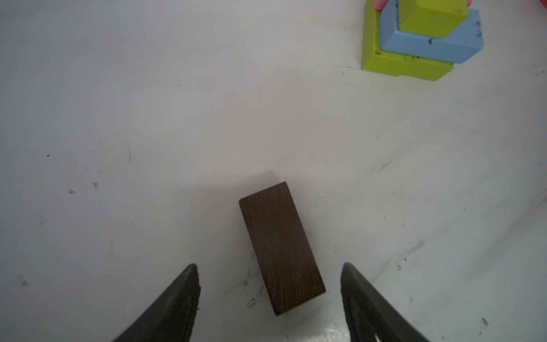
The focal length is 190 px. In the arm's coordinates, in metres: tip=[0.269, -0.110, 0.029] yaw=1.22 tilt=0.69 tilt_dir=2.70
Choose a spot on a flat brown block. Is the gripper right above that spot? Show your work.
Flat brown block: pixel (281, 246)
Going straight down, the gripper lands at: (268, 272)
Error right in the picture ≈ 0.007 m
Error up in the picture ≈ 0.012 m
Picture right, in the arm's axes = (cos(yaw), sin(yaw)) = (cos(1.22), sin(1.22)) = (0.344, 0.939)
Picture up, in the arm's axes = (-sin(yaw), cos(yaw)) = (-0.939, 0.344)
Move = error right * picture right + error up * picture up = 0.007 * (0.344, 0.939) + 0.012 * (-0.939, 0.344) = (-0.009, 0.011) m
New position = tip + move = (0.269, -0.110) + (-0.009, 0.011) = (0.260, -0.099) m
Length of the move = sqrt((-0.009)^2 + 0.011^2) = 0.014 m
Lined up (within 0.02 m)? 0.014 < 0.02, so yes
